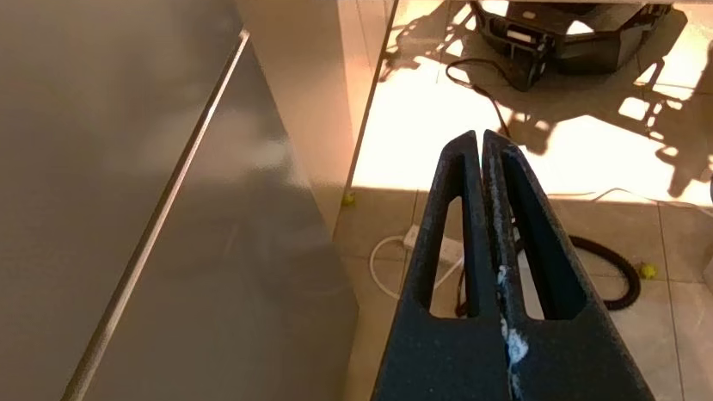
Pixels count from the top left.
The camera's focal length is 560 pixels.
Measured from the camera, the farther of the spot at 701,229 and the refrigerator at 35,157 is the spot at 701,229.
The spot at 644,340 lies at roughly 106.7cm from the camera.
Between the spot at 553,125 and the spot at 229,90, the object deeper in the scene is the spot at 553,125.
